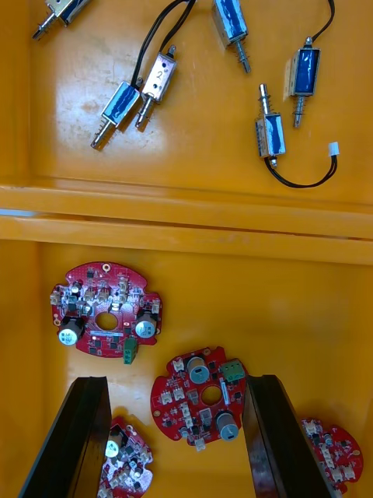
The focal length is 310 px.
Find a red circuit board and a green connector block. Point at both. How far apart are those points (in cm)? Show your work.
Red circuit board: at (122, 292), depth: about 24.4 cm
Green connector block: at (231, 370), depth: about 25.9 cm
Gap across the image: about 11.3 cm
Depth gap = 25.9 - 24.4 = 1.5 cm
Distance = sqrt(gap across the image^2 + depth gap^2) = sqrt(11.3^2 + 1.5^2) = 11.4 cm
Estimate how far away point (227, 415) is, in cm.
26.6
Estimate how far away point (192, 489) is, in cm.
29.4
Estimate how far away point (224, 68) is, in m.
0.226
